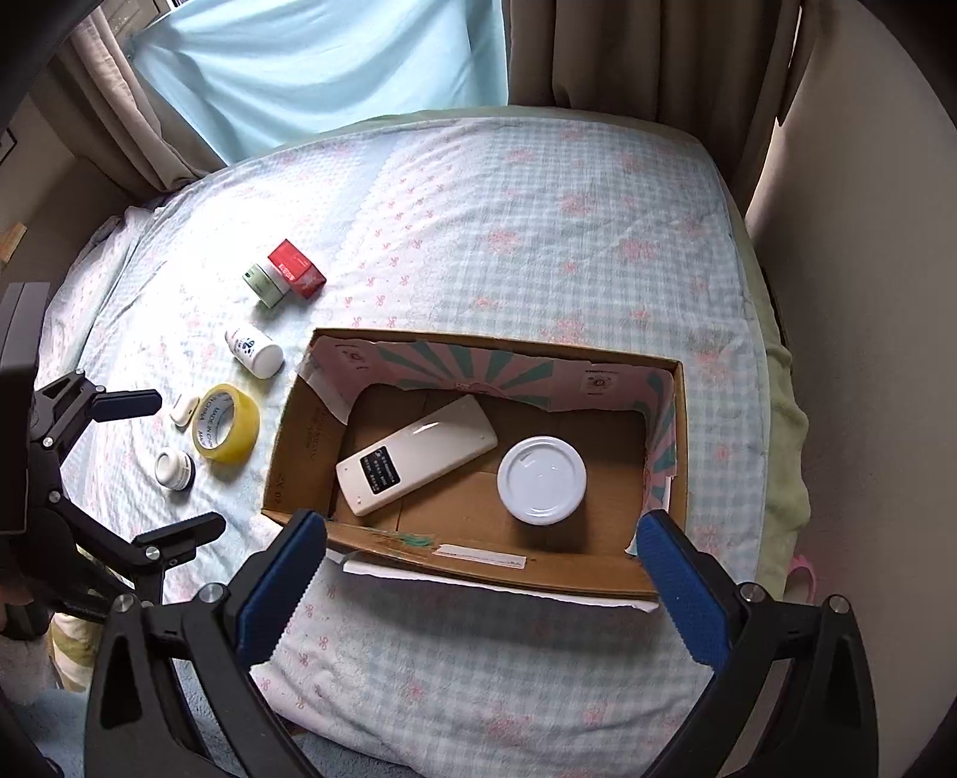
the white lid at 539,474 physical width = 0.068 m
